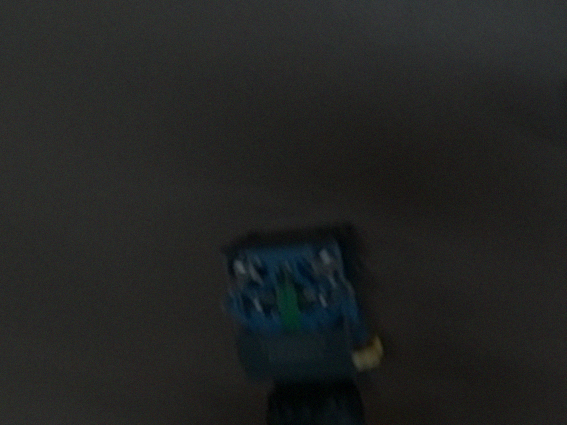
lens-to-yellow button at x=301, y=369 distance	21.0 cm
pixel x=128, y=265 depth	24.5 cm
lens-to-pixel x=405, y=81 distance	21.5 cm
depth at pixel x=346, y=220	22.7 cm
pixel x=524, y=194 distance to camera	21.3 cm
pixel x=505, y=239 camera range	21.7 cm
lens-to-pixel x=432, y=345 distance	22.9 cm
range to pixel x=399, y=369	23.4 cm
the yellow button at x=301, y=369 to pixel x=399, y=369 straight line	3.9 cm
